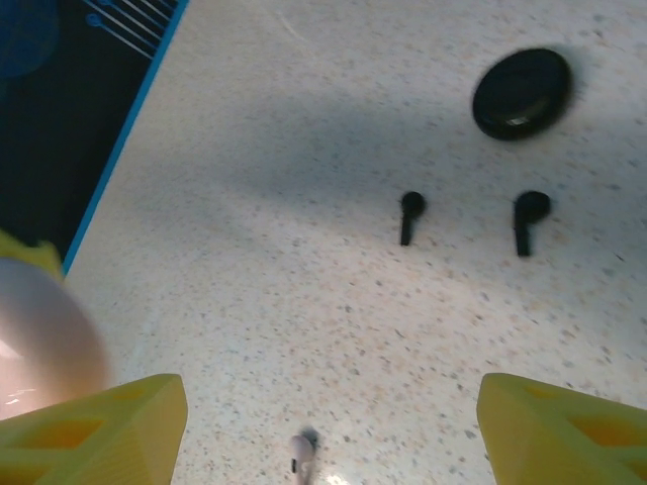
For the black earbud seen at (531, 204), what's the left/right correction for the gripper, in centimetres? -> right by 9.6
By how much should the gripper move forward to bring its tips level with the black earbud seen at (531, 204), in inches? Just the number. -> 4.3
